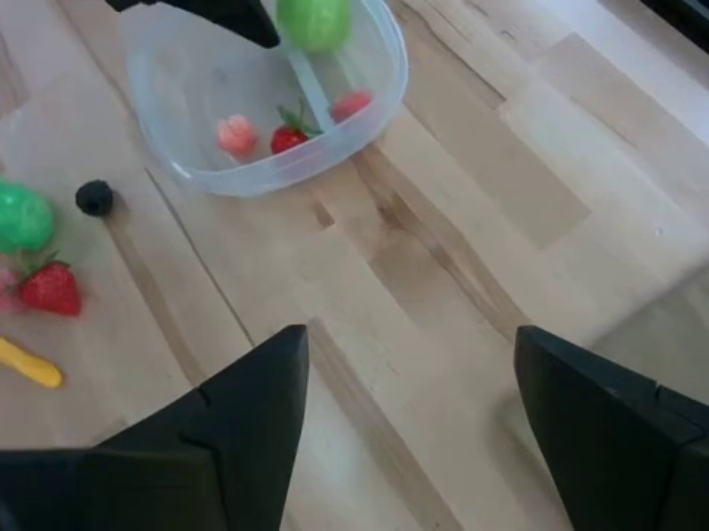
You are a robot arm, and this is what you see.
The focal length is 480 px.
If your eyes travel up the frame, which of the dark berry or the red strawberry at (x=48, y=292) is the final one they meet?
the dark berry

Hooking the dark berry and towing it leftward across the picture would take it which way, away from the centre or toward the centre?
away from the centre

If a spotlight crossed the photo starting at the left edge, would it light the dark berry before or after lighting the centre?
before

